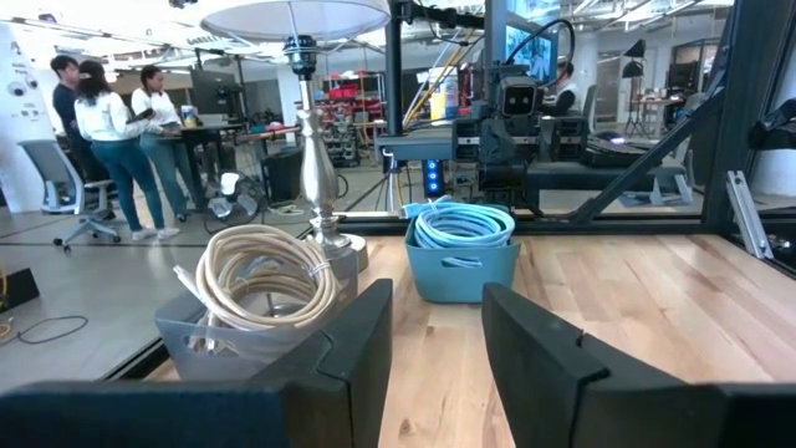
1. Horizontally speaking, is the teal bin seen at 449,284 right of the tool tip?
yes
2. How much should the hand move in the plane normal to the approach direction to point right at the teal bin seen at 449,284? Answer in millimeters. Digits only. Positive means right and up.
[43, -162]
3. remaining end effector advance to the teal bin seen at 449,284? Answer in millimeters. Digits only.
312
